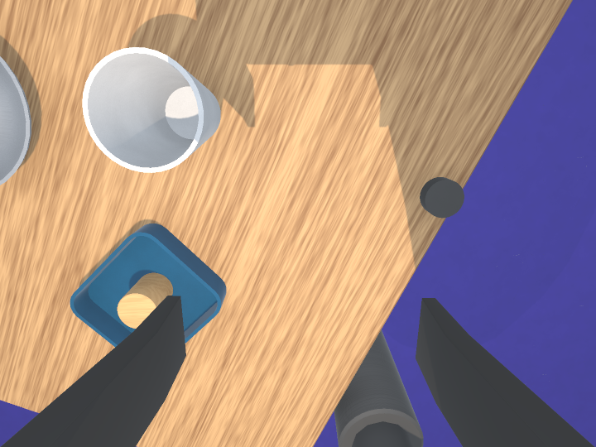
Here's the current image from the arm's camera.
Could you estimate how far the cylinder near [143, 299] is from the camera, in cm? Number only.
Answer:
32.0
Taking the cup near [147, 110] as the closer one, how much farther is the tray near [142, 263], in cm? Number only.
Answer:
6.9
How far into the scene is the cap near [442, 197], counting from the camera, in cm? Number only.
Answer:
33.1
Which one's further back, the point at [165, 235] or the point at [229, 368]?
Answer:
point at [229, 368]
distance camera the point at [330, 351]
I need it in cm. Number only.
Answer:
39.1
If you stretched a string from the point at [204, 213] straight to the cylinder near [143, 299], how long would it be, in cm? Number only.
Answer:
9.0
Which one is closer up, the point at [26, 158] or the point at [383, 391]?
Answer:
point at [26, 158]
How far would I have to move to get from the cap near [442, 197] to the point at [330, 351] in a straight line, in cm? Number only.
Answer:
18.9
